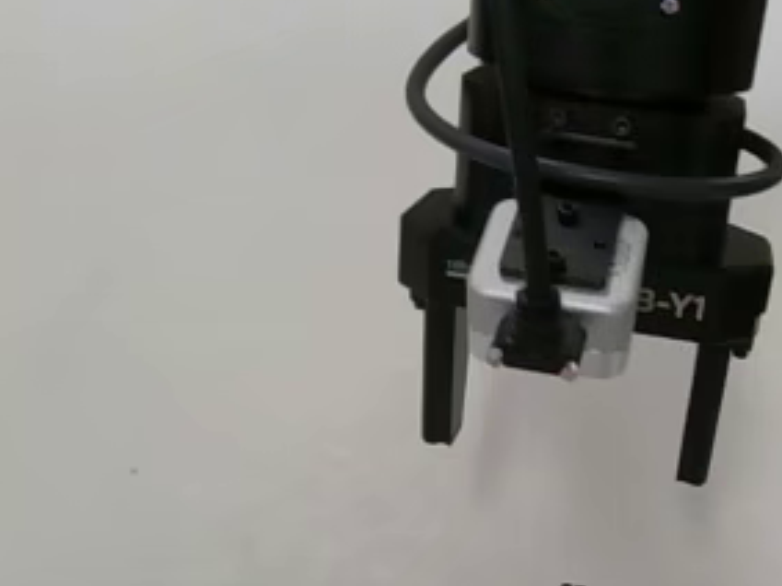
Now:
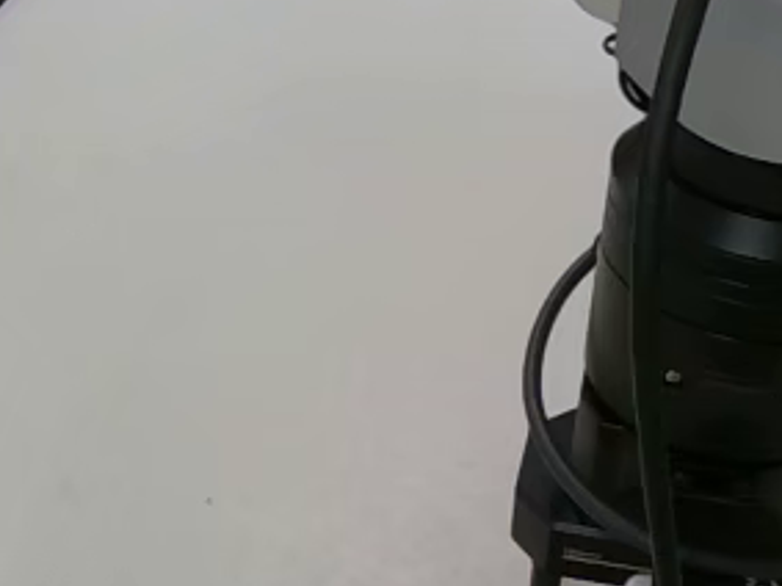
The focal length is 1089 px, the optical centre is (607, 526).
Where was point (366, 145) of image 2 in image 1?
[298, 125]
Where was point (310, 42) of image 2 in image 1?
[242, 22]
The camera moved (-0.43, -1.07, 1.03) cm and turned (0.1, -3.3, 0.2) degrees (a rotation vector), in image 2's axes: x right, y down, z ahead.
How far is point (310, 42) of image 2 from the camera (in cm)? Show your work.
In image 1: (242, 22)
Lens distortion: small
Corrected for the turn = (242, 22) rotated by (-0.1, 3.3, -0.2) degrees = (309, 34)
Disparity in y = 34 - 42 = -8 px, too small to triangulate
Depth by eye ≈ 74.6 cm
